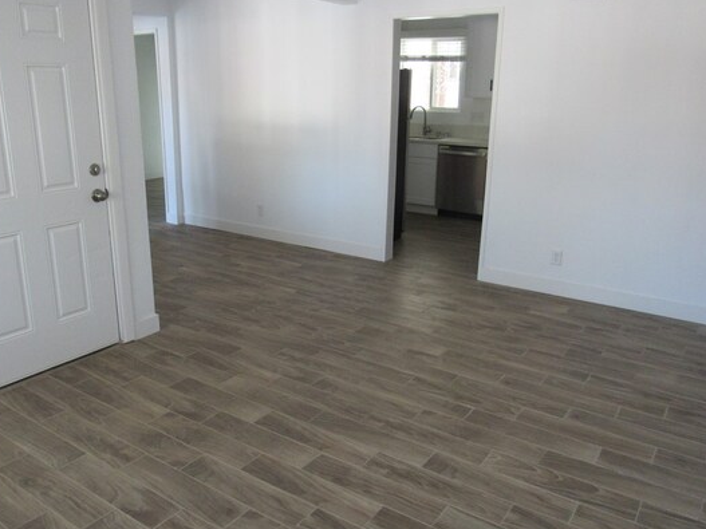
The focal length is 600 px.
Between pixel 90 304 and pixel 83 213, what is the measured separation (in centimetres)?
56

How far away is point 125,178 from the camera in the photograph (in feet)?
11.8

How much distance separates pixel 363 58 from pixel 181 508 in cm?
420

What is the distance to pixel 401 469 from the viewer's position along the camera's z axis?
8.56 ft

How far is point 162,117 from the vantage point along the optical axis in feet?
22.2

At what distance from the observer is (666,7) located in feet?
13.2

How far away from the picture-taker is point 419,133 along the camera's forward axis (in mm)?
8223

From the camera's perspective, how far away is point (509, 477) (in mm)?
2587

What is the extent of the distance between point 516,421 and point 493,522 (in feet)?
2.58

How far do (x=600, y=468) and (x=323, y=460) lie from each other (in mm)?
1217

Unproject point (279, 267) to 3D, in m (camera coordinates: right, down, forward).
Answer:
(-0.68, 0.02, 5.45)

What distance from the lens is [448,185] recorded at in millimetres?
7465

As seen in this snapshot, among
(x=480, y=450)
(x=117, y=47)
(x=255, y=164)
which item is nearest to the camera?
(x=480, y=450)

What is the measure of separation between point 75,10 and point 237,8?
304 cm

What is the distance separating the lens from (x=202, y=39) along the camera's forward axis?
20.5 ft

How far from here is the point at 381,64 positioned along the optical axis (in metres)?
5.26

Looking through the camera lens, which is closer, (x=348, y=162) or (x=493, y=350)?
(x=493, y=350)

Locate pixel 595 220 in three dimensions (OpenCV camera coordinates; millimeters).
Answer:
(1811, -332, 4566)

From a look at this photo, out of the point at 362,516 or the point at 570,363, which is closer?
the point at 362,516

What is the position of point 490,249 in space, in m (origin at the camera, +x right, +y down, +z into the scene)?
(1.16, -0.12, 5.08)

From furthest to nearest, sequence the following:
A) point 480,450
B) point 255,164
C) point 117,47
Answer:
point 255,164 → point 117,47 → point 480,450

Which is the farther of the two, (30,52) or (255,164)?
(255,164)

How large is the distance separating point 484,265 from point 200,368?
106 inches
